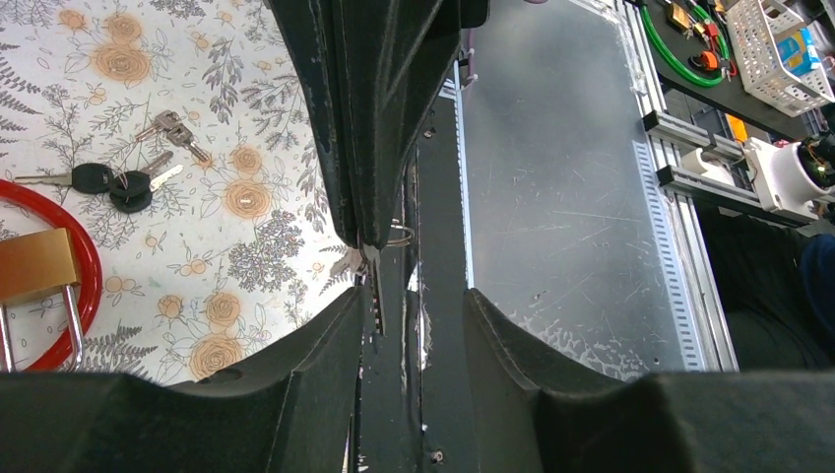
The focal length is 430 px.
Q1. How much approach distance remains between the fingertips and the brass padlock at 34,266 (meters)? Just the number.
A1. 0.094

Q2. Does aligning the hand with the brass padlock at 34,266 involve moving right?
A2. No.

